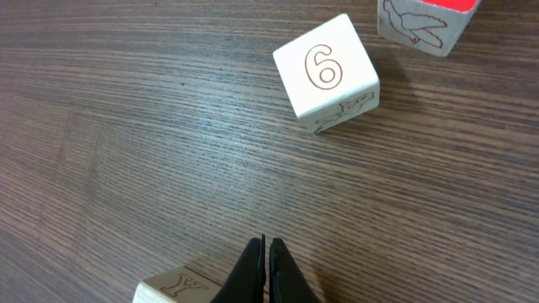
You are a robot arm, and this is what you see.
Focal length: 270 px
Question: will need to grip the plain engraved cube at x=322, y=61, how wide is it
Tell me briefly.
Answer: The plain engraved cube at x=322, y=61: about 3.0cm.

